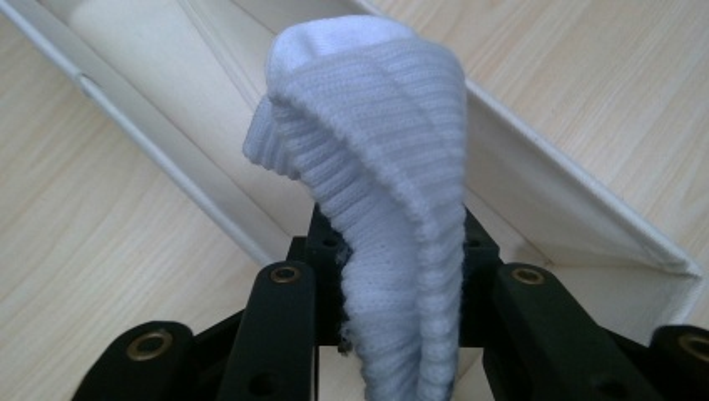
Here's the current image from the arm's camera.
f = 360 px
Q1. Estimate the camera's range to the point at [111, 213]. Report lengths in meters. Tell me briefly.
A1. Looks like 0.247 meters.

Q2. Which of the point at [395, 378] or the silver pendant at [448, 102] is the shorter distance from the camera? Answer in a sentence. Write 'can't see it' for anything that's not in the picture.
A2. can't see it

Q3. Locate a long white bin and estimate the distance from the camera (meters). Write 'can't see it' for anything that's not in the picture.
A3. [586, 218], 0.147 meters

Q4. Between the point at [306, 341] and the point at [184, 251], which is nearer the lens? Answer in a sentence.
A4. The point at [306, 341] is closer.

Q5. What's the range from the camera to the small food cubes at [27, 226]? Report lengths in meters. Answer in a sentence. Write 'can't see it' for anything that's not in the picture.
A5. can't see it

